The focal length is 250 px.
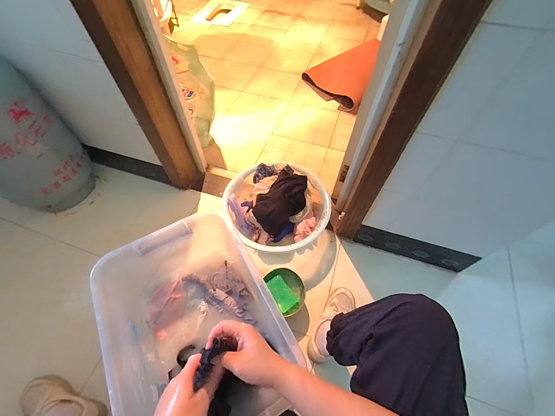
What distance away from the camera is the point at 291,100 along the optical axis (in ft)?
4.813

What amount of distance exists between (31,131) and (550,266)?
1664 mm

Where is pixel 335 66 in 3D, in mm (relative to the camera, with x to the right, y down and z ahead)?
(313, -763, 1367)

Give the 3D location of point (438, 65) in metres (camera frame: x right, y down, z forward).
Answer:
(0.265, -0.234, 0.416)

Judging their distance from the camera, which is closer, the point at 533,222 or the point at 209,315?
the point at 209,315

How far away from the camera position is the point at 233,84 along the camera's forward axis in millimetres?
1473

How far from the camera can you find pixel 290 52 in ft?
5.841

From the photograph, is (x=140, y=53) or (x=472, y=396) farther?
(x=472, y=396)

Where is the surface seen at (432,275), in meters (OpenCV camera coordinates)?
(0.556, 0.243, 0.913)

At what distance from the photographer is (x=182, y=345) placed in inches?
26.97

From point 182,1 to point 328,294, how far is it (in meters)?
2.604

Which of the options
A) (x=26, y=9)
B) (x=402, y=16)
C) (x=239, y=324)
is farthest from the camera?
(x=26, y=9)

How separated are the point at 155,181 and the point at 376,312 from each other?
1.010 metres

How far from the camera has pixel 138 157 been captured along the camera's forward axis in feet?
3.219

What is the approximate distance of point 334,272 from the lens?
2.960 ft

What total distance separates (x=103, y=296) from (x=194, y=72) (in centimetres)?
82.9

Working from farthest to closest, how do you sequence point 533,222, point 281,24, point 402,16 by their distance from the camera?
point 281,24 → point 533,222 → point 402,16

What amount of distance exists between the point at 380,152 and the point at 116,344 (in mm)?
719

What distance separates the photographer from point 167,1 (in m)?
1.753

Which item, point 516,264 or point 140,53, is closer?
point 140,53

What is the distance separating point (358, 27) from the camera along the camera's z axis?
5.962 ft

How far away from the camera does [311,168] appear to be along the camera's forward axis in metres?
1.141

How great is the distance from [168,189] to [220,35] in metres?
1.459
